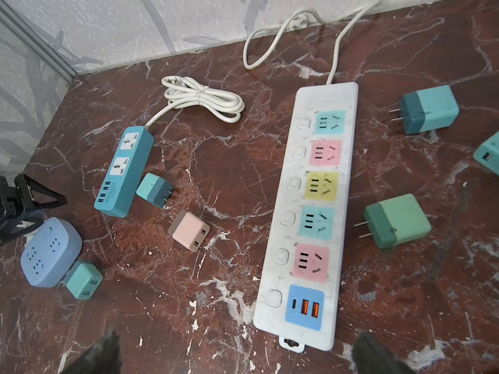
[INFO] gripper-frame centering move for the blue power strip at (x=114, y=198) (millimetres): 195 to the left, 74 down
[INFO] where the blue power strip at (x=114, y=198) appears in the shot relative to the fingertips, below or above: above
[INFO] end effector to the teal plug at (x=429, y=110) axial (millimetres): 216
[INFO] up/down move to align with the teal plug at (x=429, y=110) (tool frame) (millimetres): 62 up
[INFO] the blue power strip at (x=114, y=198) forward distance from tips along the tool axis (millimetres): 299
